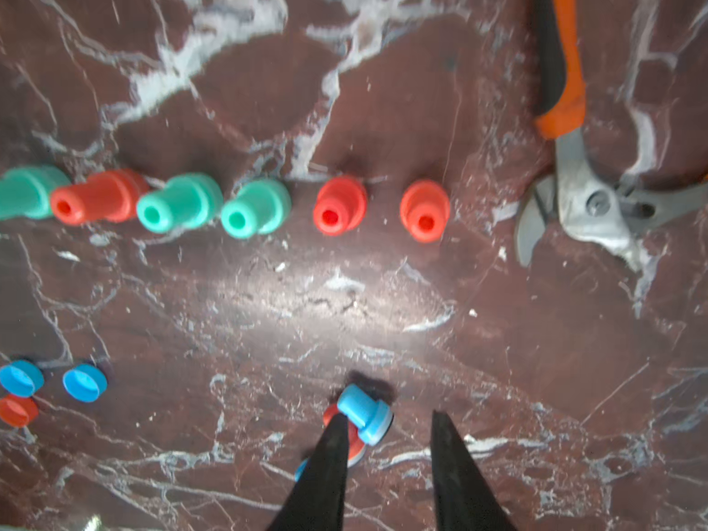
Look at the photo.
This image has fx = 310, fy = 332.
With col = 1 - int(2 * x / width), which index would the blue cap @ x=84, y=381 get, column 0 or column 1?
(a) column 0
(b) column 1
(b)

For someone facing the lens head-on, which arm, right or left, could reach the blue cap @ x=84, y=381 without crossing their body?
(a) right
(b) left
(a)

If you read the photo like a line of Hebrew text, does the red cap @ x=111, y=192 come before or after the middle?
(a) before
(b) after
(b)

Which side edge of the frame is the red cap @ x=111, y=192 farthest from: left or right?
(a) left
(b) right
(b)

